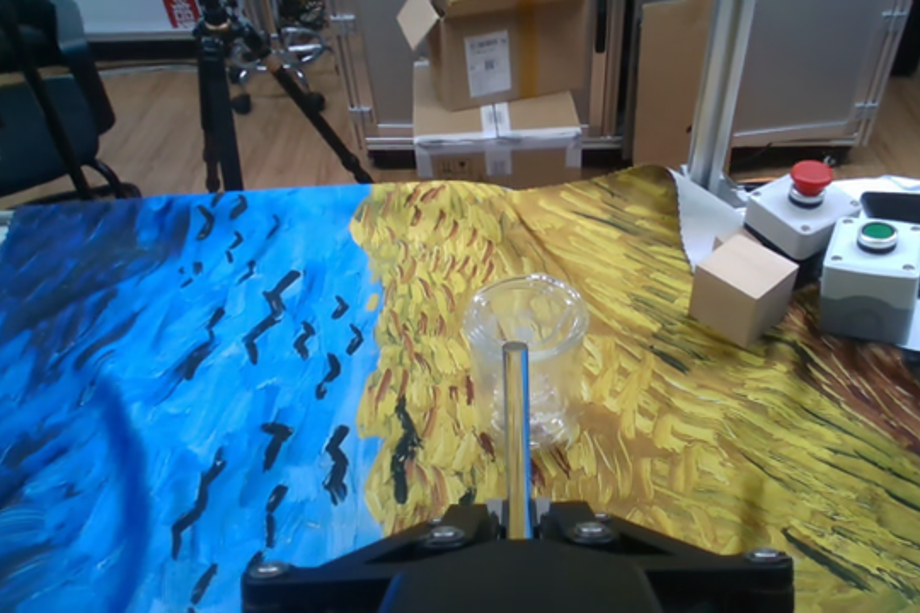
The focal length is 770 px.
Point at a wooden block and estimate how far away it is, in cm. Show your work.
Position in the image: (743, 278)
Endpoints: (698, 264), (784, 314)
Size in the image = sqrt((784 - 698)^2 + (314 - 264)^2) = 99 px
True size: about 8.6 cm
Depth = focal length * true size / size in the image = 770 * 8.6 / 99 = 66.9 cm
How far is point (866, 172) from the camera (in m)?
2.243
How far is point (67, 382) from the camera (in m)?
0.618
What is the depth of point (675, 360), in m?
0.628
